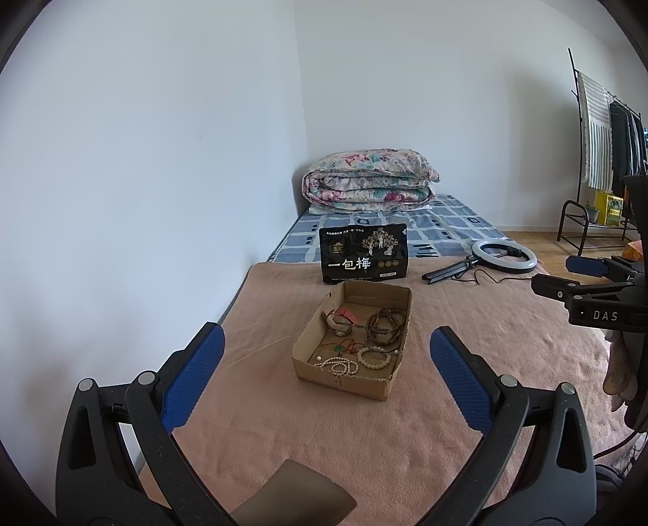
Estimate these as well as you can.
Prompt: Going by depth from the camera, is point (117, 336) the nearer one relative to point (507, 88)?
Response: Yes.

Prompt: Point (347, 240) and point (198, 205): which of them is farther from the lens? Answer in a sentence.
Response: From the camera's viewpoint, the farther of point (347, 240) and point (198, 205) is point (347, 240).

Prompt: So how far is point (198, 205) from point (500, 225)? No need to be exact. Answer in a sentence.
Response: The distance of point (198, 205) from point (500, 225) is about 212 centimetres.

Prompt: Give the depth of point (460, 359) relative to the camera. No need to be exact. Answer in a sentence.
Response: The camera is separated from point (460, 359) by 8 centimetres.

Prompt: Looking at this photo, what's the depth of point (500, 225)? No need to be exact. Answer in a sentence.
Response: Point (500, 225) has a depth from the camera of 170 centimetres.

